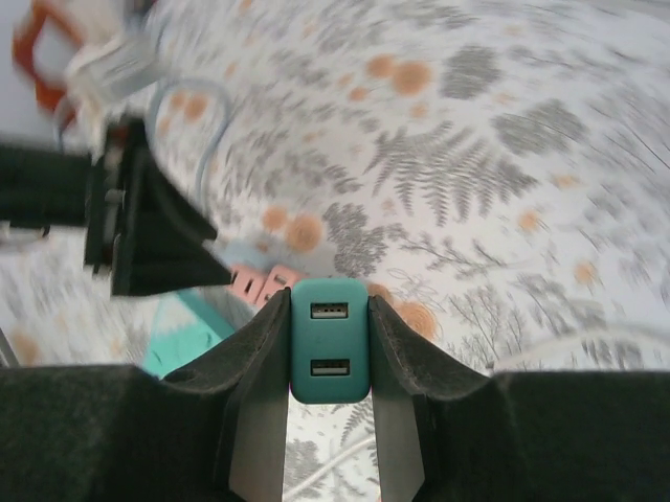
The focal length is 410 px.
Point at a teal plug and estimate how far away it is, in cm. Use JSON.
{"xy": [329, 307], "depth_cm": 13.3}
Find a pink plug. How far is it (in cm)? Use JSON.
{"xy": [283, 277], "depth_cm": 33.8}
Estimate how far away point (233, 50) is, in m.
0.548
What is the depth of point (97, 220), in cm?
26.2
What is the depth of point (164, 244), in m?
0.285
